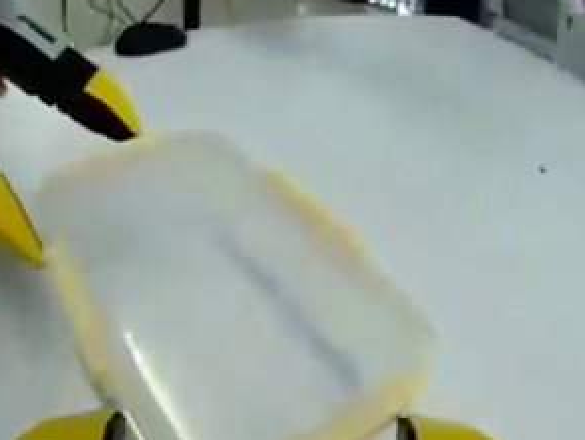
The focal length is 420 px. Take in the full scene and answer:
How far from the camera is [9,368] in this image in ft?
0.57

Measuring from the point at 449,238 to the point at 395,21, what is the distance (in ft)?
2.22

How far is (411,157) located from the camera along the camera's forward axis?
1.210 ft

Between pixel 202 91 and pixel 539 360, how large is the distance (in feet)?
1.26

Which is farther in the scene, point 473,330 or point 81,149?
point 81,149

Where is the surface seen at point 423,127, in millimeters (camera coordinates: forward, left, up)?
(420, -136, 95)

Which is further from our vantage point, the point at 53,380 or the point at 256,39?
the point at 256,39

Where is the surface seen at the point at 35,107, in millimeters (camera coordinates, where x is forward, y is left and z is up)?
(378, 267, 122)

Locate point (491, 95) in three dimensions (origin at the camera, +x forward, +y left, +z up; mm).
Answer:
(540, -284, 176)

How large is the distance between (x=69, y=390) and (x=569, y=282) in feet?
1.11

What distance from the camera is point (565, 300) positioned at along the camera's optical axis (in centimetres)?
25.9

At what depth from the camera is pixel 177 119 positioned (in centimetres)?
37.4

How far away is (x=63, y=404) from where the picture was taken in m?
0.17

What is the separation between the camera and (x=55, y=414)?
162 mm

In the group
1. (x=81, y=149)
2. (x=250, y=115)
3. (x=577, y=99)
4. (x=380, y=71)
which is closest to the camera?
(x=81, y=149)

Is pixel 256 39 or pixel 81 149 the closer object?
pixel 81 149

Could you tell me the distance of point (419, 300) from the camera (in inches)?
9.63

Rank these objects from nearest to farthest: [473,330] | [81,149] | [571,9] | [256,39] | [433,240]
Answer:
[473,330], [433,240], [81,149], [256,39], [571,9]

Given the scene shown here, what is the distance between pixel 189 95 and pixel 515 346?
14.40 inches

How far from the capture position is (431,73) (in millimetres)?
563

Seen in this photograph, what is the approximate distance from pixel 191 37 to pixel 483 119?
411 millimetres

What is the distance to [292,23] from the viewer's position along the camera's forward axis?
0.68m

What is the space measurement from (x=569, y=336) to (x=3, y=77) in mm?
383
